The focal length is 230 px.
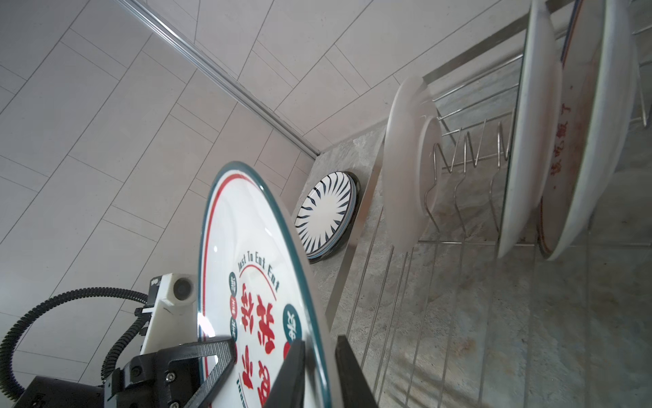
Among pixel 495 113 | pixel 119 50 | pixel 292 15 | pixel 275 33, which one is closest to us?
pixel 495 113

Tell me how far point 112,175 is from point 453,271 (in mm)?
759

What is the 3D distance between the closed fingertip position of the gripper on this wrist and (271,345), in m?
0.040

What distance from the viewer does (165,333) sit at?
0.225 metres

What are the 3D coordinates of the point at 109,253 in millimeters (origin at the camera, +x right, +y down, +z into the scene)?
(-508, 75, 570)

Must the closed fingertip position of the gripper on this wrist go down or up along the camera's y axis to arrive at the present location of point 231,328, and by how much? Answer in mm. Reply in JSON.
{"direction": "down", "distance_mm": 30}

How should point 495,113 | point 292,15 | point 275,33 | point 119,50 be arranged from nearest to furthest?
point 495,113 → point 292,15 → point 275,33 → point 119,50

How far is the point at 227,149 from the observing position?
714 millimetres

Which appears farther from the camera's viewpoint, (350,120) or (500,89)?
(350,120)

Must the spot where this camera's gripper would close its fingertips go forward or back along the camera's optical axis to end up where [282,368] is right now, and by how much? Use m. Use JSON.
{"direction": "back", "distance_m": 0.017}

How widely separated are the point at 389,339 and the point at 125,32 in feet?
2.905

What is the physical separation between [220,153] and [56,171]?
0.362 metres

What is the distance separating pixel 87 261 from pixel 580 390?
83.6 centimetres

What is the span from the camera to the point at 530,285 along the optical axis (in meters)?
0.218

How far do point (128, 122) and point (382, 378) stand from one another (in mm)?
772

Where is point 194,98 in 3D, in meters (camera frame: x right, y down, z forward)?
(-0.350, -0.333, 0.668)

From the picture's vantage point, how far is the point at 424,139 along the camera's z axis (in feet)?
0.727

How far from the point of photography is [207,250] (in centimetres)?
19.1

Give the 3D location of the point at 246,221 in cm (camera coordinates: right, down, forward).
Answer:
(-4.1, 0.1, 14.1)

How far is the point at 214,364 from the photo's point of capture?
18.9cm

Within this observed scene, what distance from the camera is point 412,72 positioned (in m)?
0.462

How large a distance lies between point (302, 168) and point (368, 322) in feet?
1.995

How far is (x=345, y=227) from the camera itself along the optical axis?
0.445m

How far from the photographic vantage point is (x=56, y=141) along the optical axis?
20.82 inches

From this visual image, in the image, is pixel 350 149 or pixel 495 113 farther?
pixel 350 149

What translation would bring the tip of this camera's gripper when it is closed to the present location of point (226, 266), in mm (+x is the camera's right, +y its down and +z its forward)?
(-66, -17, 82)

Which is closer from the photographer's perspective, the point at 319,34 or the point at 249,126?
the point at 319,34
